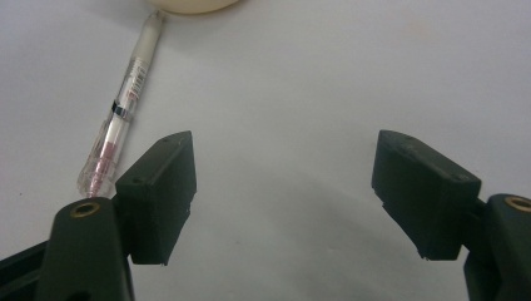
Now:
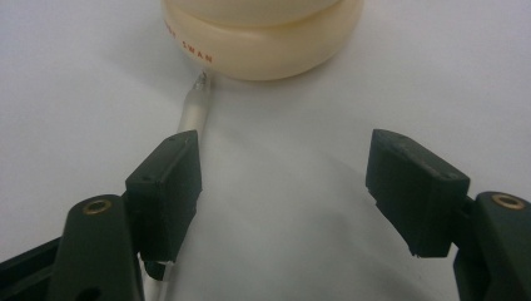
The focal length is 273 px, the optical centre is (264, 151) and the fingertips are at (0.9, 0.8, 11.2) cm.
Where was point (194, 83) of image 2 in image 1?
[149, 15]
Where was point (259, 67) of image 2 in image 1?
out of view
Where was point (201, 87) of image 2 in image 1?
[155, 16]
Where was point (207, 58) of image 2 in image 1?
out of view
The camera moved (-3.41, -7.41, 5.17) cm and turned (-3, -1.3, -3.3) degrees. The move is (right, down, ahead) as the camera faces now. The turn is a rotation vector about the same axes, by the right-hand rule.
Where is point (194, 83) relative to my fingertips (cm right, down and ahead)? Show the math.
In image 1: (149, 15)
Lens distortion: small
With the camera's turn undone = (149, 15) rotated by (3, 1.3, 3.3) degrees = (162, -8)
Parallax in y = -8 − 83 = -91 px
Pixels from centre = -8 − 151 = -159 px
Depth = (focal length × move down − pixels from centre × move ahead) ÷ parallax = (273 × (-7.41) − (-159) × 5.17) ÷ (-91) = (-2022.93 − (-822.03)) ÷ (-91) = -1200.9 ÷ (-91) = 13.2 cm
Right of the camera = (x − centre x) × depth ÷ focal length = (194 − 264) × 13.2 ÷ 273 = -3.4 cm
Down from the camera = (y − centre y) × depth ÷ focal length = (83 − 151) × 13.2 ÷ 273 = -3.3 cm
Offset = (right, down, depth) − fingertips = (-3.4, -3.3, 13.2) − (0.9, 0.8, 11.2) = (-4.3, -4.1, 2.0) cm
Is that point where the fingertips would close? no
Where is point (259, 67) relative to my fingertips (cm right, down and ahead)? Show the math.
In image 1: out of view, so can't triangulate
Depth by eye ≈ 12.1 cm
Right of the camera = (x − centre x) × depth ÷ focal length = (259 − 264) × 12.1 ÷ 273 = -0.2 cm
Down from the camera = (y − centre y) × depth ÷ focal length = (67 − 151) × 12.1 ÷ 273 = -3.7 cm
Offset = (right, down, depth) − fingertips = (-0.2, -3.7, 12.1) − (0.9, 0.8, 11.2) = (-1.1, -4.5, 0.9) cm
Is that point where the fingertips would close? no
